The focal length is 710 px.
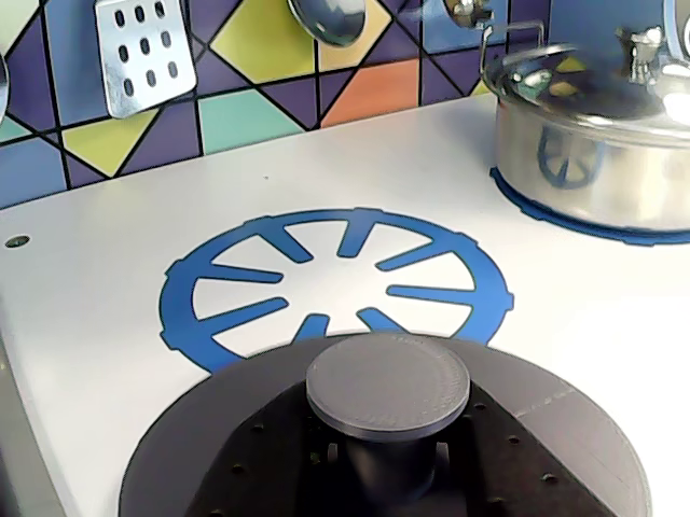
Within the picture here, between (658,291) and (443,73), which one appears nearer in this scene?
(658,291)

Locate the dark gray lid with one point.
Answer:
(178,453)

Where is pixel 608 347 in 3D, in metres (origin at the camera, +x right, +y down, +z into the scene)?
(0.062, 0.024, 0.181)

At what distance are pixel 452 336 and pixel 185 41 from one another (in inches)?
6.13

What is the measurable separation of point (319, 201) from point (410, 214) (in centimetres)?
3.5

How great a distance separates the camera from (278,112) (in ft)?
1.037

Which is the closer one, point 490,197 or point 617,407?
point 617,407

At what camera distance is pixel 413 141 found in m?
0.318

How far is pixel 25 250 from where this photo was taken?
0.765 ft

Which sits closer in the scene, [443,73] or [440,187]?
[440,187]

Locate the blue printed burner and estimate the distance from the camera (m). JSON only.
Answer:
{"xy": [335, 275], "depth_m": 0.216}

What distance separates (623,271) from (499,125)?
76 mm

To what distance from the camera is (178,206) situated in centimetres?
26.1

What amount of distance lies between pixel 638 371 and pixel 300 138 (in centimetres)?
19.8

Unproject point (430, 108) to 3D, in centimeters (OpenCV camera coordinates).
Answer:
(3.1, -7.5, 36.0)

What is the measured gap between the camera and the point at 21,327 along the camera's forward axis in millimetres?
193

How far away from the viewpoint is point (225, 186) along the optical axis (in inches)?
10.86

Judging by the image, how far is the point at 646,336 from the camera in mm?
186

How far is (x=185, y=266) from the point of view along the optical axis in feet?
0.725
